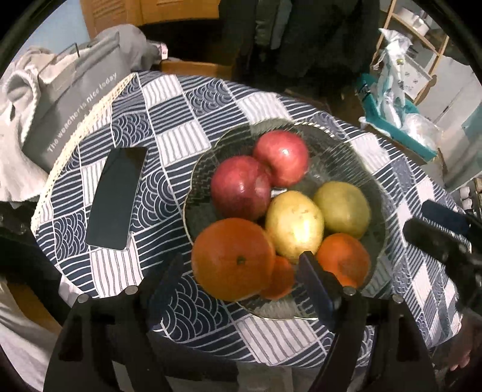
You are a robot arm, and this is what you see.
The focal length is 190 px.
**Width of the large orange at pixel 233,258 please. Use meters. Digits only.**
0.064

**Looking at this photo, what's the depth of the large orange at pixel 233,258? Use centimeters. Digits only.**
11.9

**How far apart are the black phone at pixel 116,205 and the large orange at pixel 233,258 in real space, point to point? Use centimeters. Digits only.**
19.0

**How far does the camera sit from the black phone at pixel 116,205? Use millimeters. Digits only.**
211

